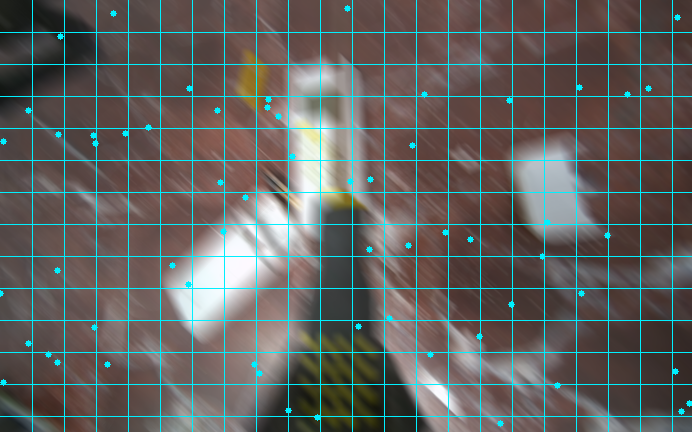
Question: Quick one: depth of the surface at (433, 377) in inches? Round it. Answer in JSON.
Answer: {"answer_in": 7}

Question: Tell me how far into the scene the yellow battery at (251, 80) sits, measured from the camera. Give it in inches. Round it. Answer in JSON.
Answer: {"answer_in": 9}

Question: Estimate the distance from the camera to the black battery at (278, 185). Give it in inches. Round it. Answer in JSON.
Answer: {"answer_in": 8}

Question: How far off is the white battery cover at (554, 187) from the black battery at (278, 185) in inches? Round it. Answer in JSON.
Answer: {"answer_in": 8}

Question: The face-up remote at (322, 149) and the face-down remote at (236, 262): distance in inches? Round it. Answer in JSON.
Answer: {"answer_in": 4}

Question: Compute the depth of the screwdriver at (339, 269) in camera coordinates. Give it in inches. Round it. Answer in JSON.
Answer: {"answer_in": 3}

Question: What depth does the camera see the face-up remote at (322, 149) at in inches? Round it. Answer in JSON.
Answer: {"answer_in": 8}

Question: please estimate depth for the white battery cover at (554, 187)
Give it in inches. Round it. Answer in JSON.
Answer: {"answer_in": 6}

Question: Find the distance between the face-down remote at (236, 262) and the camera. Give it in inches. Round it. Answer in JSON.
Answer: {"answer_in": 8}

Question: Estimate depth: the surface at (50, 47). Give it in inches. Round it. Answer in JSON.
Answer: {"answer_in": 4}

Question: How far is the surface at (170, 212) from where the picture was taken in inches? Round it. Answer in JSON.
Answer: {"answer_in": 10}

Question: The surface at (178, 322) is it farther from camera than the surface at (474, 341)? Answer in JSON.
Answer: {"answer": true}

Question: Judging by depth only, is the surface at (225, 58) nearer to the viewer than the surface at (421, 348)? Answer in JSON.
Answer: {"answer": false}

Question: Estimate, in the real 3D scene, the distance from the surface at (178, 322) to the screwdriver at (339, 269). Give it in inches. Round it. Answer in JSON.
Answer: {"answer_in": 9}

